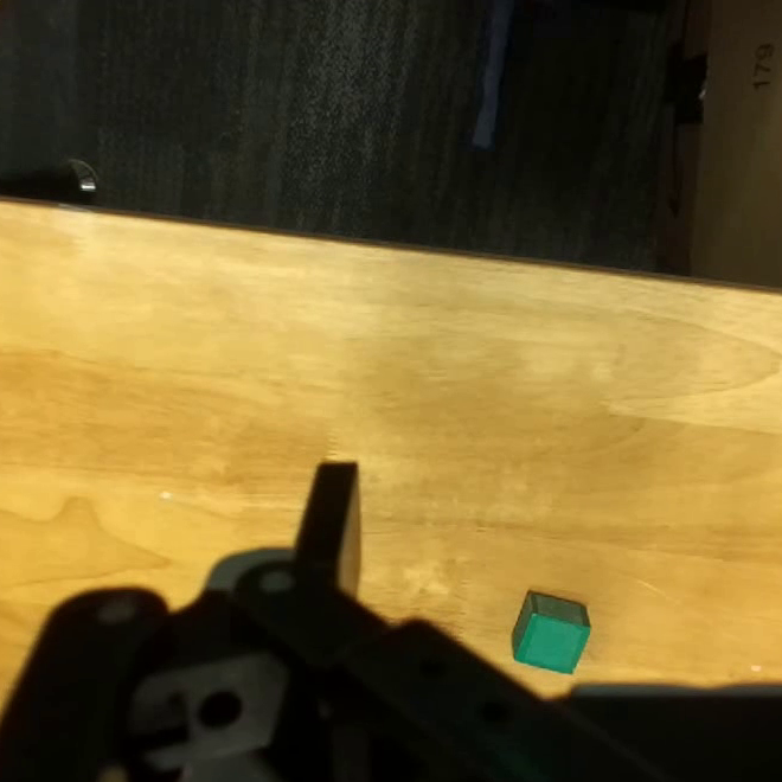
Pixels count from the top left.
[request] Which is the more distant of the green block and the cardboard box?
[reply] the cardboard box
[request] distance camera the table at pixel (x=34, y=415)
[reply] ~0.466 m
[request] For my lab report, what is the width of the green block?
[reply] ~0.040 m
